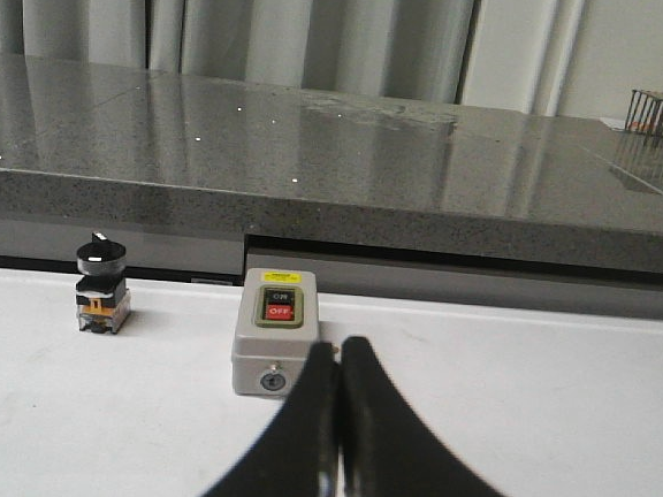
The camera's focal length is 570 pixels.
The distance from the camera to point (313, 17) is 104 cm.
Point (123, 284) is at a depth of 45 cm.
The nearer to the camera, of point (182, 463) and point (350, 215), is point (182, 463).
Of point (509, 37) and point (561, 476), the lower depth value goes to point (561, 476).
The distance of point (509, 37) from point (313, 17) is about 37 cm.
